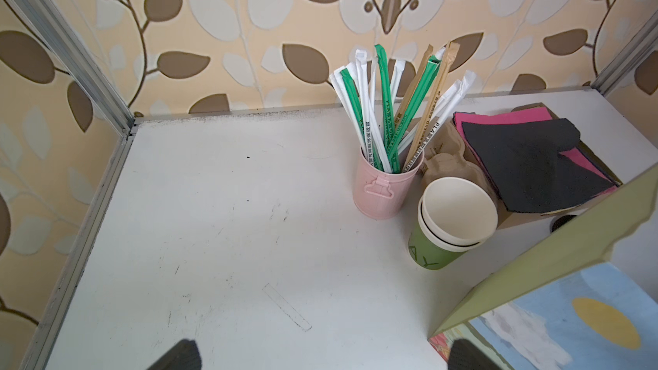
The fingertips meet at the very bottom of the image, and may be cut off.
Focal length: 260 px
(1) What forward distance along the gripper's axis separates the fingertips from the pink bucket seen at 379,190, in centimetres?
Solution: 29.8 cm from the fingertips.
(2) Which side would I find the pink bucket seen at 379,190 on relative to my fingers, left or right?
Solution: Confirmed: right.
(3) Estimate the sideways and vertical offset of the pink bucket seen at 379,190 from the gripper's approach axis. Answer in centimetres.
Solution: Move the gripper 8.5 cm to the right and 6.6 cm down.
